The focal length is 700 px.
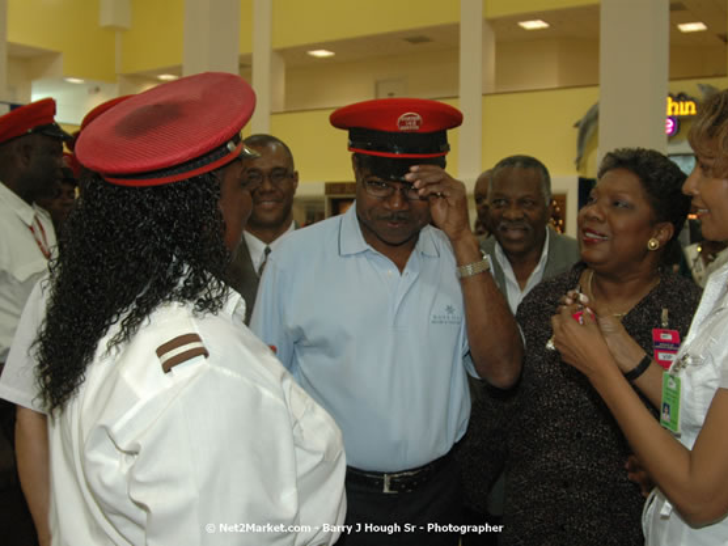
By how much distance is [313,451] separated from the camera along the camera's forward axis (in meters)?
1.31

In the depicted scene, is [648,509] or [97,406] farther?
[648,509]

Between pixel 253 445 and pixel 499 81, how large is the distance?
14246 millimetres

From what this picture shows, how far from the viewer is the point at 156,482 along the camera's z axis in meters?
1.06

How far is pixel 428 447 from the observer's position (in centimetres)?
209

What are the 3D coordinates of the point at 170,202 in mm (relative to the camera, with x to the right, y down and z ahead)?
(-344, -126, 1256)

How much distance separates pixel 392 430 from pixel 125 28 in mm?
13279

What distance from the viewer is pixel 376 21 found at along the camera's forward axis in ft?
40.5

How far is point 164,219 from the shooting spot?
1.26 meters

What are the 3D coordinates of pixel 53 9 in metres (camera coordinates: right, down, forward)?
(-6.12, -5.18, 13.87)

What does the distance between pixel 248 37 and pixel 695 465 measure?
523 inches

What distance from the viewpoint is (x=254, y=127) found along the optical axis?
39.4 feet

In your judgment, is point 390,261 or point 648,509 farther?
point 390,261

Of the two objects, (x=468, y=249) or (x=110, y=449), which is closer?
(x=110, y=449)

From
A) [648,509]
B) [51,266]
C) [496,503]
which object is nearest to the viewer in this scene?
[51,266]

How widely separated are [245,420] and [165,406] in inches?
4.9

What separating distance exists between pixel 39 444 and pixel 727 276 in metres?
1.76

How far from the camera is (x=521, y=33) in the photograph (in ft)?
43.2

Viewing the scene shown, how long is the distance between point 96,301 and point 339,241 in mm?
1100

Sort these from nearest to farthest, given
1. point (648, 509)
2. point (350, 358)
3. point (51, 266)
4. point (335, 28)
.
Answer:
point (51, 266)
point (648, 509)
point (350, 358)
point (335, 28)

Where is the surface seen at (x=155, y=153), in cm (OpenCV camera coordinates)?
(-36, -20, 121)

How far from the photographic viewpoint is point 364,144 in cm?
223

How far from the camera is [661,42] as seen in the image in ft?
13.4
